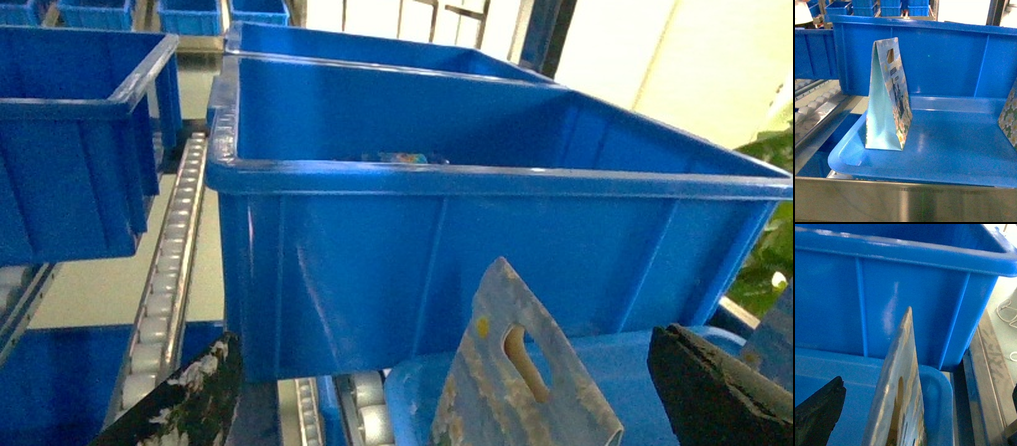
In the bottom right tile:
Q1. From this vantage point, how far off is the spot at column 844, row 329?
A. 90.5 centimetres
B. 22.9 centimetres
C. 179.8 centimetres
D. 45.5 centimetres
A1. B

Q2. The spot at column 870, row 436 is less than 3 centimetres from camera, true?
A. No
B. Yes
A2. A

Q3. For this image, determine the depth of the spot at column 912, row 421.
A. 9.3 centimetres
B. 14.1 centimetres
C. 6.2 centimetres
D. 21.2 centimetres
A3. B

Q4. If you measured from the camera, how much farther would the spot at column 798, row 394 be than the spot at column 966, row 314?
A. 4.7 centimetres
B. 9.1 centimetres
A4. A

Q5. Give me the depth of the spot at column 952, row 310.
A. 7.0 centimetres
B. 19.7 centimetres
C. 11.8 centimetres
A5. B

